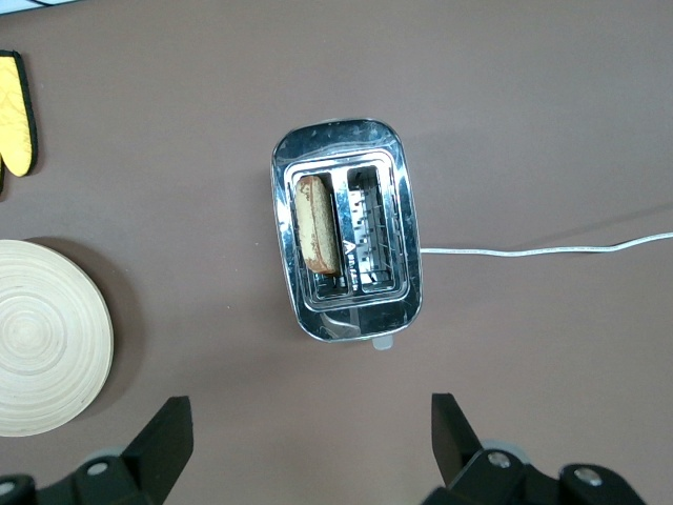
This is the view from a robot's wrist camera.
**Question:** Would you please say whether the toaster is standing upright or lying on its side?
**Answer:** The toaster is standing upright with its slots facing up.

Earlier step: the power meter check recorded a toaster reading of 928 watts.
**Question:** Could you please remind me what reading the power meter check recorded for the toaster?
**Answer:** 928 watts.

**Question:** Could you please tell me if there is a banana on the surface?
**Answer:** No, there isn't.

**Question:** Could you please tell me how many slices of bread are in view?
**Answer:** There is one slice of bread.

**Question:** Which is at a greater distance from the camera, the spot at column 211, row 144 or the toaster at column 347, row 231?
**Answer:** The farther one is the spot at column 211, row 144.

